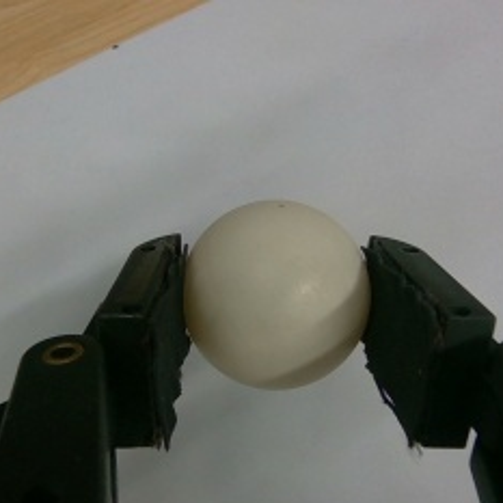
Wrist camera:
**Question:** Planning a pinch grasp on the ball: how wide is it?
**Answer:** 37 mm

